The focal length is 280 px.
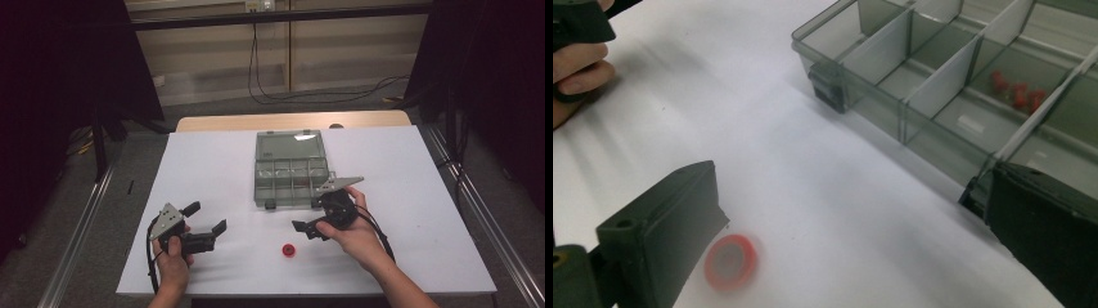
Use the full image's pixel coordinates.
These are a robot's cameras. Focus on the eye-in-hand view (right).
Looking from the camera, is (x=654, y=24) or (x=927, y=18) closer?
(x=927, y=18)

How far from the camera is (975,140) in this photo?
16.6 cm

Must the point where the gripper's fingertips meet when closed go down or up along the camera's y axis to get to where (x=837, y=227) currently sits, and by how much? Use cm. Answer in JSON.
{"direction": "down", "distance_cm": 3.5}

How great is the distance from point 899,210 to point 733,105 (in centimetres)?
15.3

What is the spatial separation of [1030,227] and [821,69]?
13.7 centimetres

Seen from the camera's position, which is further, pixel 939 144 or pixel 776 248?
pixel 776 248

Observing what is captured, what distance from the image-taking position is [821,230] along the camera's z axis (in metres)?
0.158

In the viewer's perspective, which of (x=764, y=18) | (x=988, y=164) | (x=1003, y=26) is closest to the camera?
(x=988, y=164)

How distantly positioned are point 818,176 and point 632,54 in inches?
10.70

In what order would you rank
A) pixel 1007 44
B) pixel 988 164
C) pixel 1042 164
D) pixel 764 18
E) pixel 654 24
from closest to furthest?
pixel 988 164 → pixel 1042 164 → pixel 1007 44 → pixel 764 18 → pixel 654 24

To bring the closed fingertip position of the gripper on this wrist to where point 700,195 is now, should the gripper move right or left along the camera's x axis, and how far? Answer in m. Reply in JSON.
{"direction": "left", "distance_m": 0.045}

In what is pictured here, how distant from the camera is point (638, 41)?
314 mm

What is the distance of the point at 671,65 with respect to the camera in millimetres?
276

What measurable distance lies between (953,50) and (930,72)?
27 millimetres

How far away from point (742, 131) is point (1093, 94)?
204mm

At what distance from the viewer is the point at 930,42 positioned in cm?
18.5

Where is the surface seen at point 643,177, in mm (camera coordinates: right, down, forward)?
(-136, 18, 208)

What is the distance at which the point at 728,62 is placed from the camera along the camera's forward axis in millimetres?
257

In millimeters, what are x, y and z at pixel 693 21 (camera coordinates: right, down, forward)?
(-146, -148, 310)

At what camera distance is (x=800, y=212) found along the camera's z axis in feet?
0.545

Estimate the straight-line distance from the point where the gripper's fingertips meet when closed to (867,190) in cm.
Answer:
5.7

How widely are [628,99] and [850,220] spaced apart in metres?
0.243

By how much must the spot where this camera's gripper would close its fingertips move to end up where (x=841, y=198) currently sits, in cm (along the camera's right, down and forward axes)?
(0.1, 2.0, 5.3)

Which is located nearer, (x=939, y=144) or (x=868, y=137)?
(x=939, y=144)

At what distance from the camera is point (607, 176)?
0.710 ft

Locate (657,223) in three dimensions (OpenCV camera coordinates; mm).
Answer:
(-37, 16, 62)

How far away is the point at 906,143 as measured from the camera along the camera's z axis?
166mm
